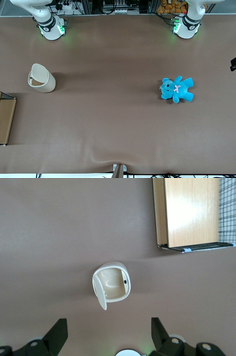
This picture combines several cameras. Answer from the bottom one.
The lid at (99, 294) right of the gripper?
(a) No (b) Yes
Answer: (a)
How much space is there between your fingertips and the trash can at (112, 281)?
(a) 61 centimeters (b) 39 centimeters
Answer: (b)
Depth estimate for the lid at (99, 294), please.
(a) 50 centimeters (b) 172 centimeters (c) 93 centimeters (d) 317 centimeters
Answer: (a)
